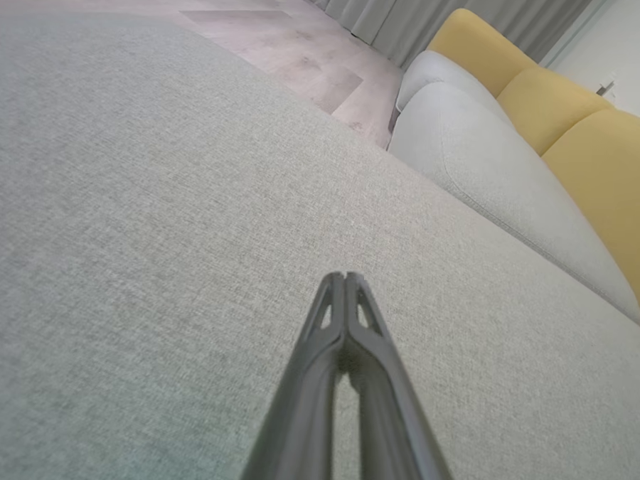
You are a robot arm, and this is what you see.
Any smaller rounded grey cushion in view? Reply YES or NO.
Answer:
YES
Identify the one closer to the camera: the spot at pixel x=160, y=415 or the spot at pixel x=266, y=116.
Answer:
the spot at pixel x=160, y=415
Which is nearer to us in this shot, the spot at pixel x=13, y=343 or the spot at pixel x=456, y=38?
Answer:
the spot at pixel x=13, y=343
Find the broad grey woven-fabric sofa seat and give the pixel.
Answer:
x=99, y=232
